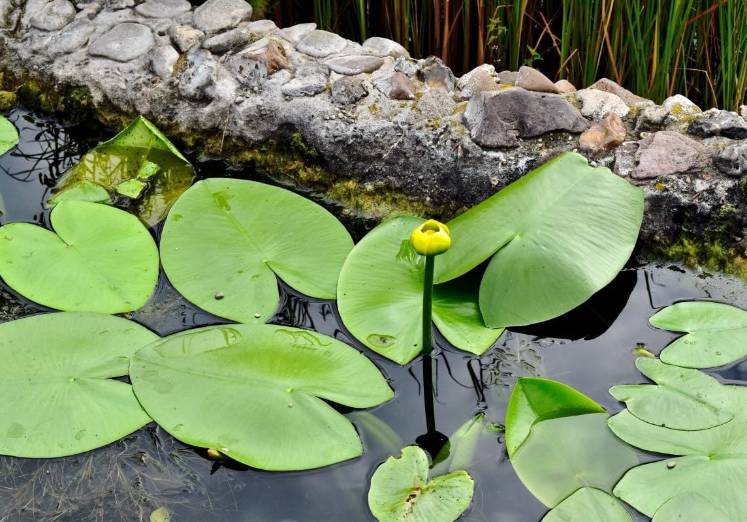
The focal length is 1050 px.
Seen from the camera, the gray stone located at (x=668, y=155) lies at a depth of 1.204 m.
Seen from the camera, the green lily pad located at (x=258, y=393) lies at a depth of 1.036 m.
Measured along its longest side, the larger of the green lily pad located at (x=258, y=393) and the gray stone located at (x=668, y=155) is the green lily pad.
